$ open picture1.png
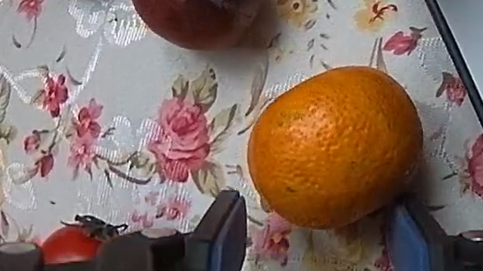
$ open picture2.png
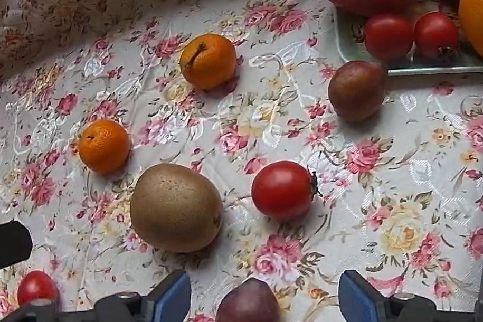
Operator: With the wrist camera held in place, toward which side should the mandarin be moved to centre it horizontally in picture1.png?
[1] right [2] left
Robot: [2] left
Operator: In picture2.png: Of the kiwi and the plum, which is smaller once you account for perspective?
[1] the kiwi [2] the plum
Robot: [2] the plum
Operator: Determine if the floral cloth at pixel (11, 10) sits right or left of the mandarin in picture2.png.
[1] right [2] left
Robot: [2] left
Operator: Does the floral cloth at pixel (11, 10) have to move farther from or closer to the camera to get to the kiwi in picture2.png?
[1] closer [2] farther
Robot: [1] closer
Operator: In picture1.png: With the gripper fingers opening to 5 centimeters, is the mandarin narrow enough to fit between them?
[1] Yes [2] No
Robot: [1] Yes
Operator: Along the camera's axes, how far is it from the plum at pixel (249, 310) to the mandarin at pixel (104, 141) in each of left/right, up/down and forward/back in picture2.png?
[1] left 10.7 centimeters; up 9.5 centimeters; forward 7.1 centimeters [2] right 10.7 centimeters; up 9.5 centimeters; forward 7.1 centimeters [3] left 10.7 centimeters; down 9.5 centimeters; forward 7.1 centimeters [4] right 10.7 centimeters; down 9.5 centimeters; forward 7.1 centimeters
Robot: [1] left 10.7 centimeters; up 9.5 centimeters; forward 7.1 centimeters
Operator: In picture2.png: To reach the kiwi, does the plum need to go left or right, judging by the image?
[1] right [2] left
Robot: [2] left
